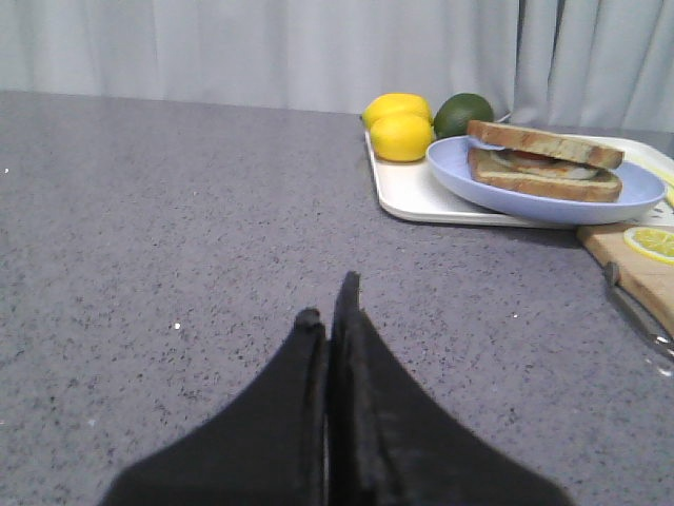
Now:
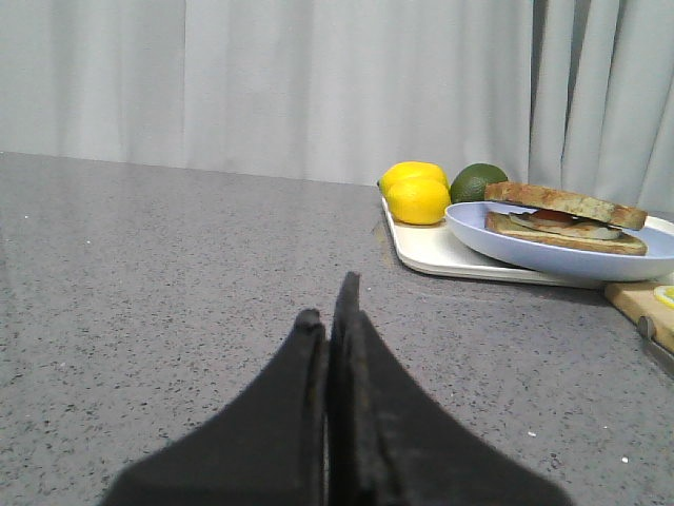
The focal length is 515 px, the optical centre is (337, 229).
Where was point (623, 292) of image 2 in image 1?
[594, 236]
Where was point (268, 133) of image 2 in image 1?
[246, 61]
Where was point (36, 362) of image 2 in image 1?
[35, 336]
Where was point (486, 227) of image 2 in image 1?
[467, 167]
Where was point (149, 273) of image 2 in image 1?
[135, 232]
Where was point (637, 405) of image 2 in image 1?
[593, 354]
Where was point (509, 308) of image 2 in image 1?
[484, 255]
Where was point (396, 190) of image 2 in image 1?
[379, 127]
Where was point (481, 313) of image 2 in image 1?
[457, 262]
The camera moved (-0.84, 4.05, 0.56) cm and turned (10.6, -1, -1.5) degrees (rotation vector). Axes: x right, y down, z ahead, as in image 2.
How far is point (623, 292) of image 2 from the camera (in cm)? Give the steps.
Match in image 1: (594, 236)
Lens distortion: small
Without the rotation = (594, 236) rotated by (-10.6, 1, 1.5) degrees = (609, 340)
Parallax in y = 340 - 292 = 48 px
Pixels from centre = 340 - 229 = 111 px
Depth = (focal length × move down - pixels from centre × move ahead) / parallax = (515 × 4.05 - 111 × 0.56) / 48 = (2085.75 - 62.16) / 48 = 2023.59 / 48 = 42.2 cm
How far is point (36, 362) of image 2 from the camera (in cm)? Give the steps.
Match in image 1: (35, 336)
Lens distortion: small
Without the rotation = (35, 336) rotated by (-10.6, 1, 1.5) degrees = (26, 430)
Parallax in y = 430 - 362 = 68 px
Pixels from centre = 430 - 229 = 201 px
Depth = (focal length × move down - pixels from centre × move ahead) / parallax = (515 × 4.05 - 201 × 0.56) / 68 = (2085.75 - 112.56) / 68 = 1973.19 / 68 = 29.0 cm
